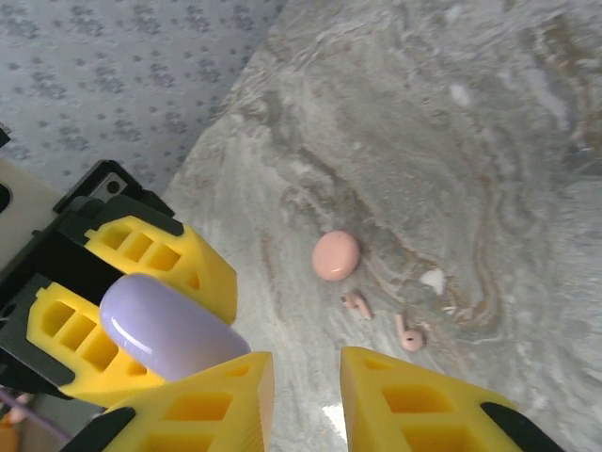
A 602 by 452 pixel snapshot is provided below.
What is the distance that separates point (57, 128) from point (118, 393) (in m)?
0.624

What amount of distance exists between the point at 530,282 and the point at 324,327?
17.6 centimetres

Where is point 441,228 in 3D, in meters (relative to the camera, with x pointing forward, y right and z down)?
(0.307, 0.116, 0.002)

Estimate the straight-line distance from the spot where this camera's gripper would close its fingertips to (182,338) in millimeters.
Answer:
34

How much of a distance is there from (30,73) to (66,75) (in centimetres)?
4.5

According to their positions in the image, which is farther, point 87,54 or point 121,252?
point 87,54

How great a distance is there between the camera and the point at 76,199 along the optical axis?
0.151 m

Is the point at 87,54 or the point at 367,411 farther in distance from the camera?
the point at 87,54

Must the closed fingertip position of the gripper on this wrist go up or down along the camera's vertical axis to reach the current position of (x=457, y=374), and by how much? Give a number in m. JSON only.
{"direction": "down", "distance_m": 0.070}

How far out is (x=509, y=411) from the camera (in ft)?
0.197

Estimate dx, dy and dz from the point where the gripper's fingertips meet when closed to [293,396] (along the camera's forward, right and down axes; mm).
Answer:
(246, -9, 123)

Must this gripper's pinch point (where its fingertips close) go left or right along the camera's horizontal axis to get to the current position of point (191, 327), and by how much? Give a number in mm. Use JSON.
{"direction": "left", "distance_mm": 31}

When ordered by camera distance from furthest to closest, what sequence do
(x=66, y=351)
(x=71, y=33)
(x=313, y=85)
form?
(x=71, y=33) → (x=313, y=85) → (x=66, y=351)

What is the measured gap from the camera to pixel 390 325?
0.305 meters

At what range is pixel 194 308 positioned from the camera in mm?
105

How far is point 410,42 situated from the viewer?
40.9cm

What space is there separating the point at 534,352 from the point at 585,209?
0.102 meters

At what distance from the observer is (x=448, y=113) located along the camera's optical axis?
344 mm

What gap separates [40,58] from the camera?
0.540 m

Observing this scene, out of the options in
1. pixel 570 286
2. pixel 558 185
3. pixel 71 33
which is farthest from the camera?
pixel 71 33

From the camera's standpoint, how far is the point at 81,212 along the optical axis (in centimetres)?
14.3

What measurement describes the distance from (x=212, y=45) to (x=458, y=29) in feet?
1.479

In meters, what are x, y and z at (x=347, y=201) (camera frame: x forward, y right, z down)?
(0.385, 0.047, -0.026)

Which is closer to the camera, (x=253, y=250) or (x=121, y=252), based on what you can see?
(x=121, y=252)

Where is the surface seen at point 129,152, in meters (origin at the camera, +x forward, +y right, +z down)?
(0.665, -0.316, -0.133)

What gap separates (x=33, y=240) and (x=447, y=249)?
0.891 feet

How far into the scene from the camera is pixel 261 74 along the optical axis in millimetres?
605
